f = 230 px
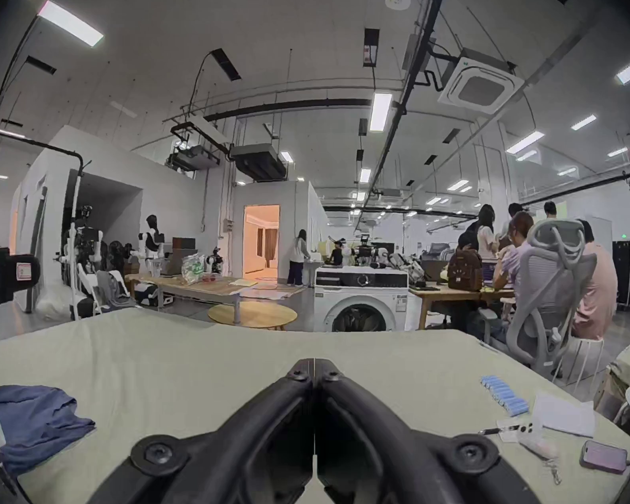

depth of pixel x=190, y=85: 13 ft
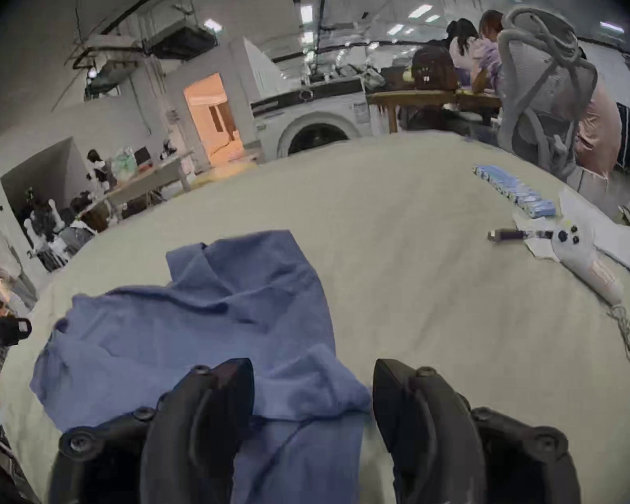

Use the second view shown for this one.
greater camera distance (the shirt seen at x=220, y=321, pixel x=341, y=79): Pixel x=341, y=79
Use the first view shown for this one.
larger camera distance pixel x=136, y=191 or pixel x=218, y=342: Pixel x=136, y=191
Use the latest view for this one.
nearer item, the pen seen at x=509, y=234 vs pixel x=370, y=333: Pixel x=370, y=333
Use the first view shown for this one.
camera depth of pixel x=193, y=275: 4 ft
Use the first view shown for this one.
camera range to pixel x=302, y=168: 28 ft
